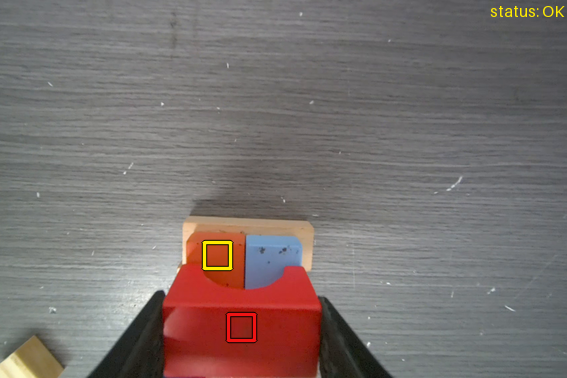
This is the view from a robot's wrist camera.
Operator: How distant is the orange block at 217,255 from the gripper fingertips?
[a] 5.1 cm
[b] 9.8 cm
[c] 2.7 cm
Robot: [c] 2.7 cm
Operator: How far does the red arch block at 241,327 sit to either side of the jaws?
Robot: Left by 0.3 cm
